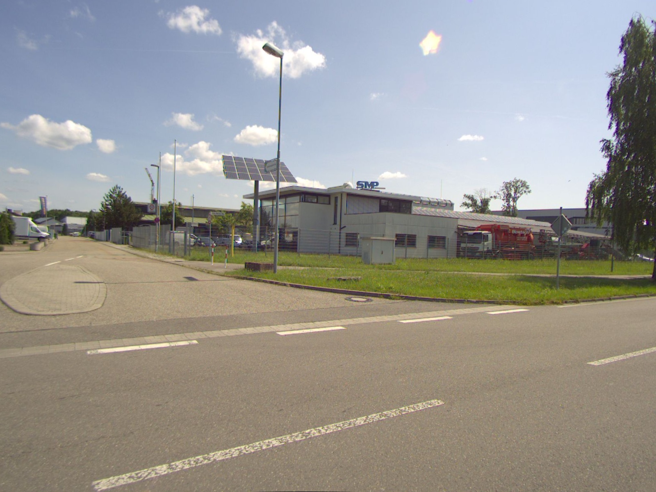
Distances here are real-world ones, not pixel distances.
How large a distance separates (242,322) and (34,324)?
3616 mm

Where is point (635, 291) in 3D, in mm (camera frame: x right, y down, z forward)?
(11412, 1641, 15636)

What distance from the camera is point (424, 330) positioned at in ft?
25.1

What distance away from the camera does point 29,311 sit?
7.56 meters

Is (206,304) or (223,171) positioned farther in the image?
(223,171)

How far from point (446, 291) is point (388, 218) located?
2679cm

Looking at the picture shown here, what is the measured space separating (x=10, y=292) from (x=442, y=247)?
3942 centimetres

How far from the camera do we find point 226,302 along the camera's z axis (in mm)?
9653

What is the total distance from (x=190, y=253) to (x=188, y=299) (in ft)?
44.7

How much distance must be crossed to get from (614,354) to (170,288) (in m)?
10.1

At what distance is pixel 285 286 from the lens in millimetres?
12454

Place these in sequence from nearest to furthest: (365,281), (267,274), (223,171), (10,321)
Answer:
(10,321), (365,281), (267,274), (223,171)

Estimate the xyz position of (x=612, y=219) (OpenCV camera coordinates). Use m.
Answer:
(16.32, -1.47, 24.07)

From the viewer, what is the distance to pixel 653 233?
23189mm

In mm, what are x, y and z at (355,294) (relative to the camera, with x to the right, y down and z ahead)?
(794, 1364, 11735)

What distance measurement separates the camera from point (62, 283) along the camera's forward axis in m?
10.8

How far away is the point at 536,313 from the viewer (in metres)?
10.2

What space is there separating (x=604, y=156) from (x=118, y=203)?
66937 millimetres

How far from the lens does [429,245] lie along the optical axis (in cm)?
4210

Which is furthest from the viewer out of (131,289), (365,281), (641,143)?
(641,143)

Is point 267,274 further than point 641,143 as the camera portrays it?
No

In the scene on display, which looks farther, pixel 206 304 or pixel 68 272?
pixel 68 272

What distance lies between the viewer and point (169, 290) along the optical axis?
1069cm
